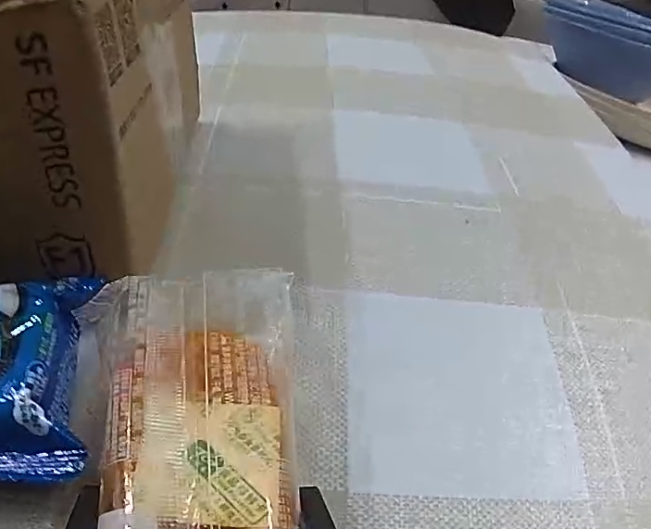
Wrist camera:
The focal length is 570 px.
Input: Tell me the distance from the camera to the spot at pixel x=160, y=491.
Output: 9.5 centimetres.
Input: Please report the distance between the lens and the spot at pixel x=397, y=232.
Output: 25.5 centimetres.
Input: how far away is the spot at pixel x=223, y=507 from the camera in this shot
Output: 9.5 centimetres.
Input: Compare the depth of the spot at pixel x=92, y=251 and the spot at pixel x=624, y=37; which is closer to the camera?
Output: The spot at pixel x=92, y=251.
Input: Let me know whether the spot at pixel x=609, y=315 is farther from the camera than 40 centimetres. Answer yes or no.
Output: No.
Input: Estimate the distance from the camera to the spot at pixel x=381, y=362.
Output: 19.5 centimetres.
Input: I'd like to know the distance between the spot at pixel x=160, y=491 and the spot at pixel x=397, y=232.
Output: 18.1 centimetres.
